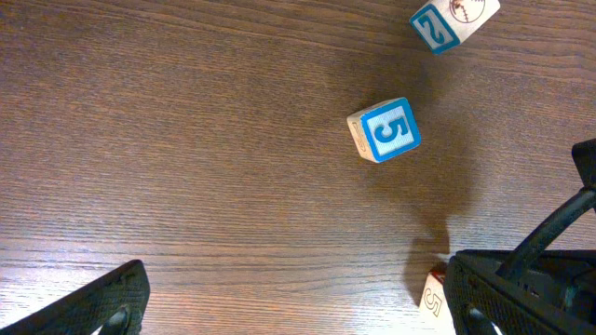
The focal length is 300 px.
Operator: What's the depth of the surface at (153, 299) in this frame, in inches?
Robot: 8.2 inches
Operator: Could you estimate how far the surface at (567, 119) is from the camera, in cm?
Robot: 21.8 centimetres
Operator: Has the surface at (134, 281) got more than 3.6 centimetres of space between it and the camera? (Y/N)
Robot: Y
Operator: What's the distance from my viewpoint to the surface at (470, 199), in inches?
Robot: 8.6 inches
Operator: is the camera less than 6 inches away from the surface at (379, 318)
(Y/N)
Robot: N
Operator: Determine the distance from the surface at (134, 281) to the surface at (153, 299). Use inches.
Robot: 5.7 inches
